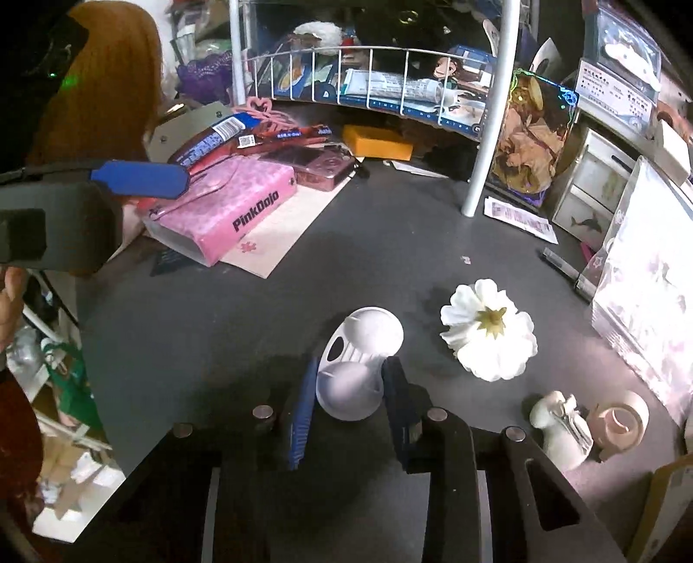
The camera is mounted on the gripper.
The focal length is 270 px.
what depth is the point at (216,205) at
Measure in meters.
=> 0.168 m
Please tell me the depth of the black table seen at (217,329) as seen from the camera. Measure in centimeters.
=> 14.2 cm
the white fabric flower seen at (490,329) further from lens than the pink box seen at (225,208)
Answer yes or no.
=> no
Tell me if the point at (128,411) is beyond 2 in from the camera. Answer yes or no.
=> yes
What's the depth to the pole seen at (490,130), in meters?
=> 0.153 m
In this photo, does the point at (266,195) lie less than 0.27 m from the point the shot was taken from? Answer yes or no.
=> yes
